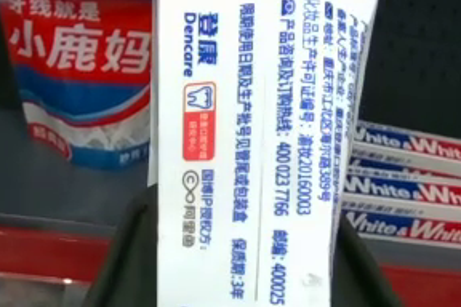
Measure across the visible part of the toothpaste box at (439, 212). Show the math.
Actual size ~ 5.4 cm
Edge pixels: (435, 245), (444, 177)
Size in pixels = sqrt((444 - 435)**2 + (245 - 177)**2) = 69 px
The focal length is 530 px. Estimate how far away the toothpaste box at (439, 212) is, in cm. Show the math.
Distance from the camera = focal length * actual size / size in pixels = 530 * 5.4 / 69 = 41.5 cm
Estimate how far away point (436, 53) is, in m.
0.604
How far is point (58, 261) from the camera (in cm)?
38.5
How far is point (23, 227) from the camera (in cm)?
37.7
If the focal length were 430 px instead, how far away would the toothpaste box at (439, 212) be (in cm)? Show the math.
Distance from the camera = focal length * actual size / size in pixels = 430 * 5.4 / 69 = 33.7 cm
